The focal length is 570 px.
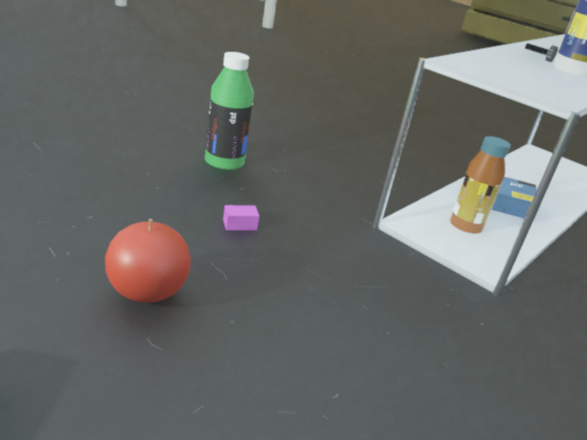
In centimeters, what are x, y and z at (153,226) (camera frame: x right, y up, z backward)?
(-12.0, -0.6, -49.1)

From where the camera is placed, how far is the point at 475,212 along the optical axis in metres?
0.686

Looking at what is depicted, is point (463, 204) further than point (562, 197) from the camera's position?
No

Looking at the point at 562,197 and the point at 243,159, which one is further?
the point at 562,197

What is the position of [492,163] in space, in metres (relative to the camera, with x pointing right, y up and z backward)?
(0.229, 0.065, -0.659)

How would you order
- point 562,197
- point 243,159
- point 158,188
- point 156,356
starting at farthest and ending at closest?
point 562,197, point 243,159, point 158,188, point 156,356

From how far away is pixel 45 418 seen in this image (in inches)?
15.29

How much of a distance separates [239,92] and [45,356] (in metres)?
0.400

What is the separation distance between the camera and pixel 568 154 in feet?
3.411

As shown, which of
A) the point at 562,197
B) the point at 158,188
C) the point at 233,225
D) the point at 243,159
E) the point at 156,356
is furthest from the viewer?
the point at 562,197

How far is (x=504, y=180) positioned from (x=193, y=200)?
432 millimetres

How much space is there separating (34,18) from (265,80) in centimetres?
53.2

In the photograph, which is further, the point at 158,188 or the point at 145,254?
the point at 158,188

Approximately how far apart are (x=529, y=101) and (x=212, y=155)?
39.7 cm

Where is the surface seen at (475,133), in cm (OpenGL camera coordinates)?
(33.7, 16.0, -105.5)

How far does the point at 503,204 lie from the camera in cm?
75.9

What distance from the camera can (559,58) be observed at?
658 millimetres

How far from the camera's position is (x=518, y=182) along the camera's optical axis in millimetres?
796

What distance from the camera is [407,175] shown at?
2.751ft

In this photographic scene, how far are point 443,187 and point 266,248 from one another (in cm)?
33.4

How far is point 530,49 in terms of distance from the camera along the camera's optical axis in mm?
695

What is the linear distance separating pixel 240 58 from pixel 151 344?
0.387 metres

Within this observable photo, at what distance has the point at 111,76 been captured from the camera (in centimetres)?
99.1
